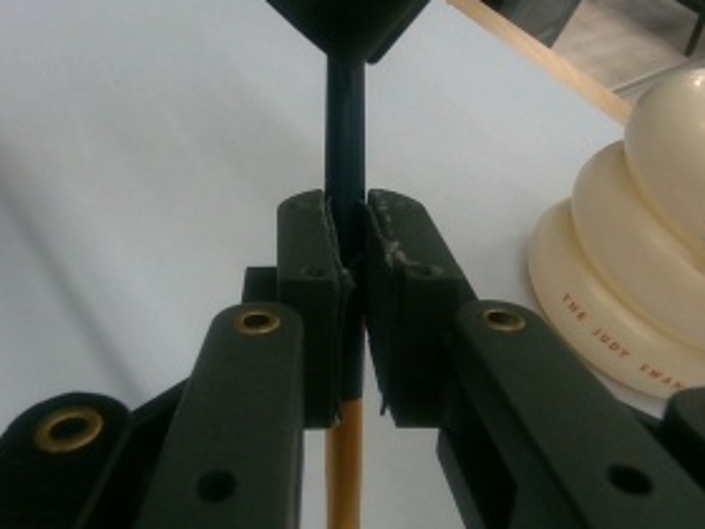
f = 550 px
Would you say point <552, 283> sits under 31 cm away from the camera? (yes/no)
Yes

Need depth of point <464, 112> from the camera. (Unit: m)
0.340 m

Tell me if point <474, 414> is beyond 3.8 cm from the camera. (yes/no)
Yes

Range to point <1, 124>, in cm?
21.5 cm

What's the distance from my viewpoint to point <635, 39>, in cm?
285.4 cm

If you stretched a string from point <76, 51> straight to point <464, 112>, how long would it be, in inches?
8.7 in

